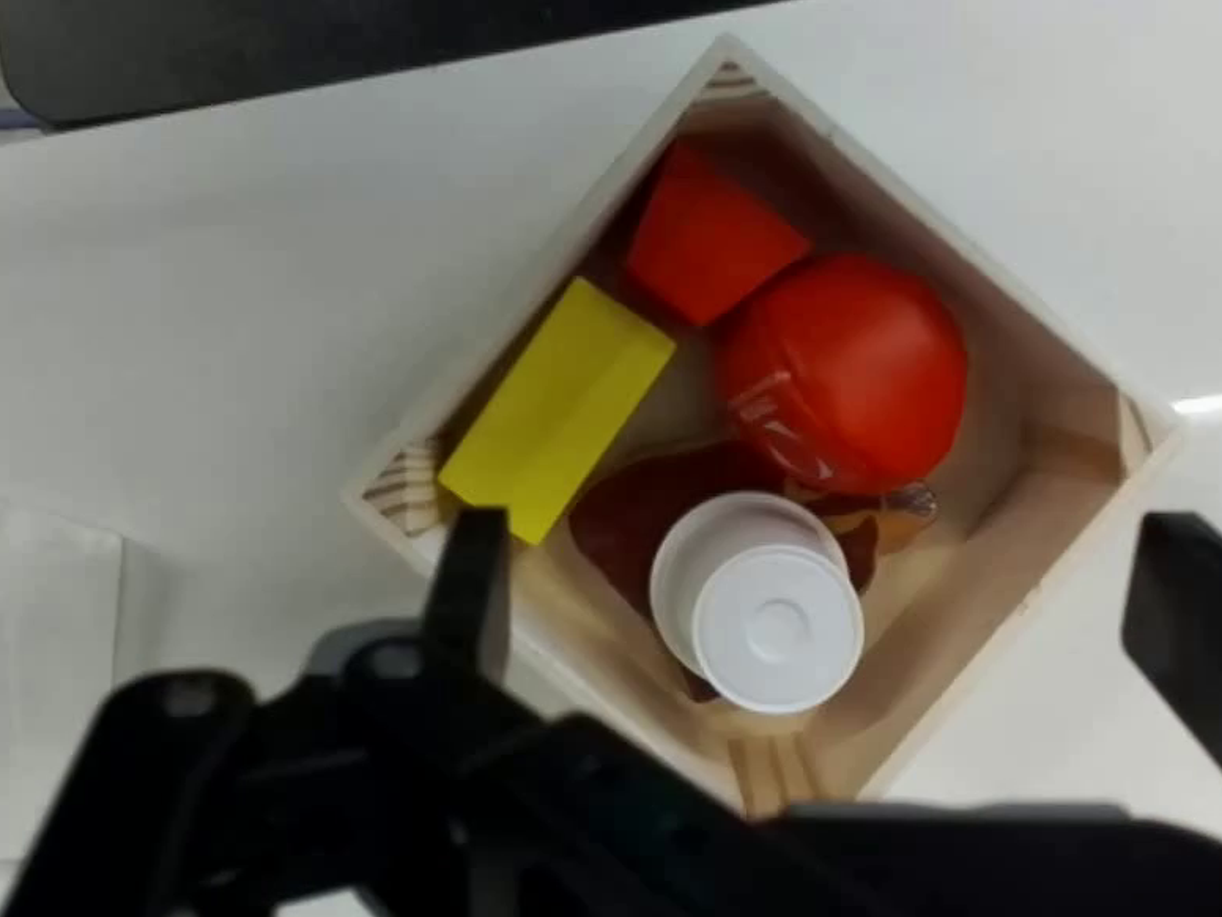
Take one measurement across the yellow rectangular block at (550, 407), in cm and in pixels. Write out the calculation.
Physical span ≈ 3.0 cm
Edge pixels: (505, 376), (608, 448)
Span in the image = √((608 − 505)² + (448 − 376)²) = 126 px
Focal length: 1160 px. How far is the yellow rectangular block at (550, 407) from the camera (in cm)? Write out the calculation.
Distance from the camera = focal length × physical span ÷ span in the image = 1160 × 3.0 ÷ 126 = 27.6 cm
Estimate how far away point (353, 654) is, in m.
0.12
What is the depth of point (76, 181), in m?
0.31
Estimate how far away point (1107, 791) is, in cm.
30.8
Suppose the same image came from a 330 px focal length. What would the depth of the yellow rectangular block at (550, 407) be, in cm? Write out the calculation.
Distance from the camera = focal length × physical span ÷ span in the image = 330 × 3.0 ÷ 126 = 7.9 cm
